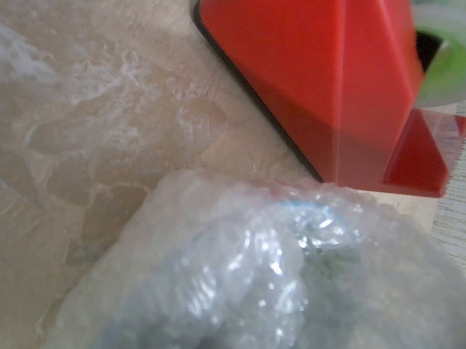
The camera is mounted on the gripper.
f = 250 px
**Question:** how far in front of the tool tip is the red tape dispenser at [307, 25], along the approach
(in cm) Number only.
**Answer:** 3.0

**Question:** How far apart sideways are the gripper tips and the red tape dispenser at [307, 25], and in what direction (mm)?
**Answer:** 34 to the right

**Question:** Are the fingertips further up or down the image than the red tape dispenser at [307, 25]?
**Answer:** down

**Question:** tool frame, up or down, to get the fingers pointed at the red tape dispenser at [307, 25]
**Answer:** up

